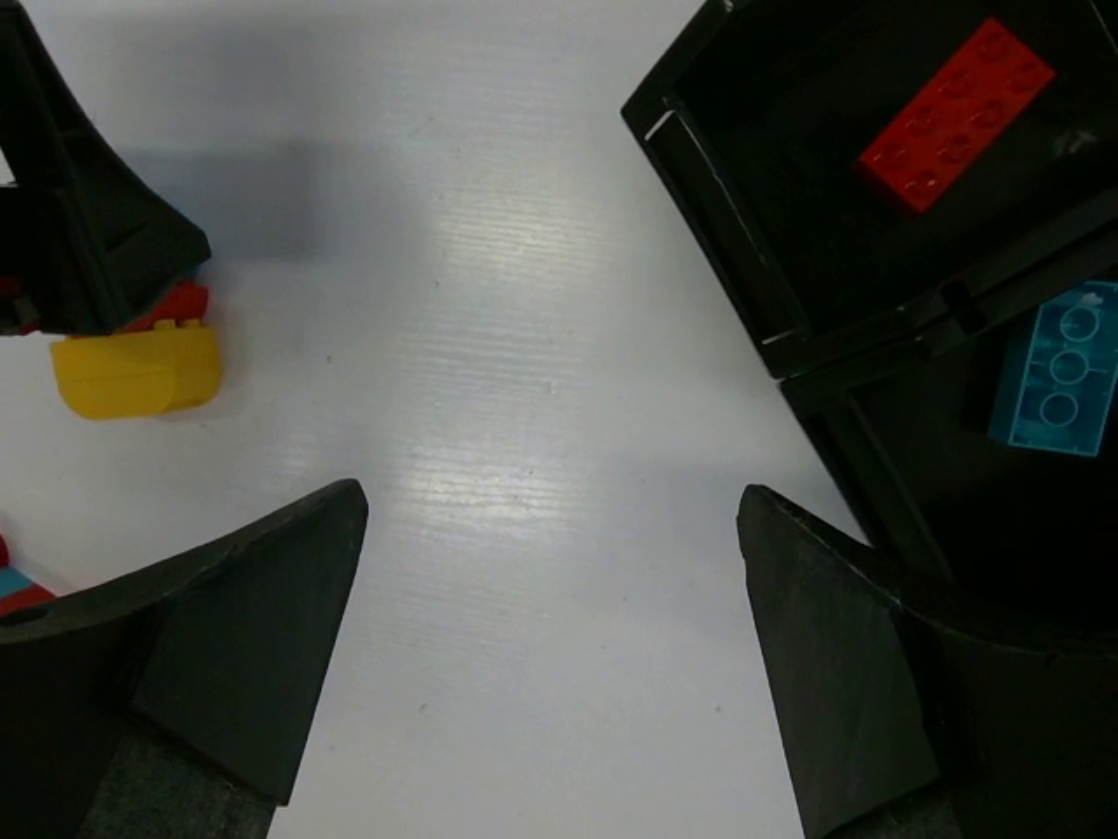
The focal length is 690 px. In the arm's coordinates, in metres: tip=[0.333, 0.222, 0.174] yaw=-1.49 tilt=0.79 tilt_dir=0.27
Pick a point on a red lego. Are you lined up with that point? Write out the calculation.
Red lego: pixel (991, 79)
Going straight down, the gripper lands at: (633, 420)
Offset right in the image ≈ 0.131 m
Offset up in the image ≈ 0.127 m
Image right, in the arm's axes = (cos(yaw), sin(yaw)) = (cos(-1.49), sin(-1.49)) = (0.081, -0.997)
Image up, in the arm's axes = (-sin(yaw), cos(yaw)) = (0.997, 0.081)
Move = offset right × image right + offset up × image up = 0.131 × (0.081, -0.997) + 0.127 × (0.997, 0.081) = (0.137, -0.120) m
Target = tip + move = (0.333, 0.222) + (0.137, -0.120) = (0.470, 0.102) m
Length of the move = √(0.137² + (-0.120)²) = 0.182 m
Lined up (within 0.02 m)? 0.182 ≥ 0.02, so no
